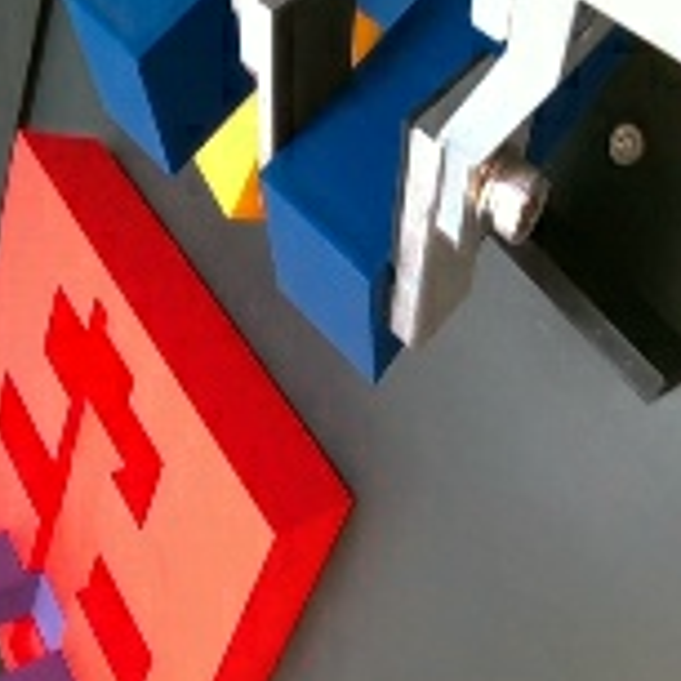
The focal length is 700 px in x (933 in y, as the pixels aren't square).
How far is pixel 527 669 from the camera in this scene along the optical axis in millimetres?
263

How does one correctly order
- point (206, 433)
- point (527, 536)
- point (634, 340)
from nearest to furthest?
1. point (634, 340)
2. point (527, 536)
3. point (206, 433)

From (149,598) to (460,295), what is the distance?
234 mm

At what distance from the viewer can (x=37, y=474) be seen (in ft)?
1.346

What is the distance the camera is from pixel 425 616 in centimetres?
29.1

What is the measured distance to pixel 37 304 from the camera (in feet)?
1.218

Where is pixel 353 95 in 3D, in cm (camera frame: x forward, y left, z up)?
(15.9, -0.3, 4.1)

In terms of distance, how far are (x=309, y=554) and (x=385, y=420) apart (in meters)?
0.055

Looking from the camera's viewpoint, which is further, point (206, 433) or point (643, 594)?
point (206, 433)

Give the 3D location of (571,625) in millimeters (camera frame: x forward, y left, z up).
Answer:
(251, -84, -77)

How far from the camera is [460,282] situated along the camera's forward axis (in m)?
0.143

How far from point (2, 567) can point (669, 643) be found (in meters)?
0.351

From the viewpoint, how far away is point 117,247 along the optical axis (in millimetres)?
346

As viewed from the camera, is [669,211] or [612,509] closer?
[669,211]

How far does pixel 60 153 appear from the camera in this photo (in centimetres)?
37.8

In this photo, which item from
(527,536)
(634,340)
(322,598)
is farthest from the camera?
(322,598)

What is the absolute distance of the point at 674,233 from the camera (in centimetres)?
21.7

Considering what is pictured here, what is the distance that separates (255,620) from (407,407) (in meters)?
0.096

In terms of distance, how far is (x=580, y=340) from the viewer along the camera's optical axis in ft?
0.800

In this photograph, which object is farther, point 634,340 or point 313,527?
point 313,527

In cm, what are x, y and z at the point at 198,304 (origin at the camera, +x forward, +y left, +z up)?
(34.7, 7.1, 1.3)

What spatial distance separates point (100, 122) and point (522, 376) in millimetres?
285
